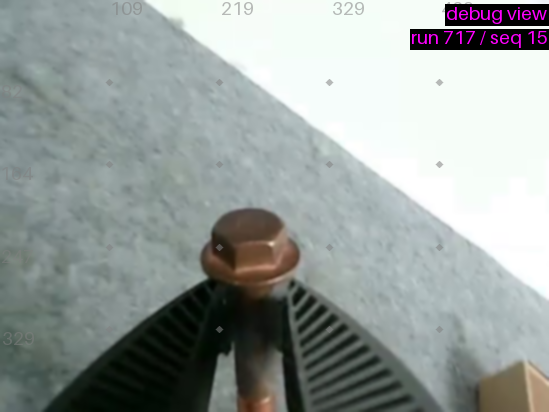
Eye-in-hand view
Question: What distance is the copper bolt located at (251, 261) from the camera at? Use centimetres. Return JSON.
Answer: {"result_cm": 10.8}

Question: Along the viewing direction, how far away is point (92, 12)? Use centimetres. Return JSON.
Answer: {"result_cm": 38.2}

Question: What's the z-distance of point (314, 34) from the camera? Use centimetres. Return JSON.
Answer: {"result_cm": 42.8}

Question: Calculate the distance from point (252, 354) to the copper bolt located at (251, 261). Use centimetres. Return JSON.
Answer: {"result_cm": 2.6}

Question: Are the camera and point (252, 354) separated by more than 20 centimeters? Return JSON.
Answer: {"result": false}

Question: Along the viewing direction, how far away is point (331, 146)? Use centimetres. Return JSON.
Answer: {"result_cm": 49.0}

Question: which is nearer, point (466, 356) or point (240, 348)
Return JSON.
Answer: {"result": "point (240, 348)"}

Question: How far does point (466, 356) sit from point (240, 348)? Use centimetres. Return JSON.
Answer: {"result_cm": 35.5}

